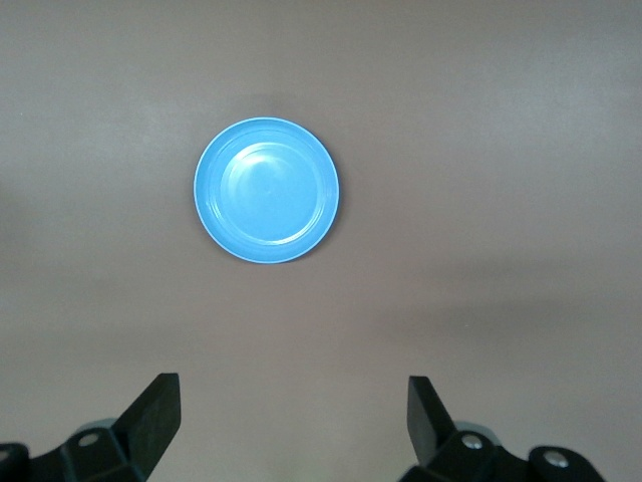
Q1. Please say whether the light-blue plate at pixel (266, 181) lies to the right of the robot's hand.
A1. no

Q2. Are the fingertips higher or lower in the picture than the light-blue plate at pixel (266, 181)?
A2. lower

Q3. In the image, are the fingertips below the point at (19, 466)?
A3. no

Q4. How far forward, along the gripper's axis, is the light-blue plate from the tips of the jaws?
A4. around 39.7 centimetres

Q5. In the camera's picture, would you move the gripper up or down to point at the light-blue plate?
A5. up

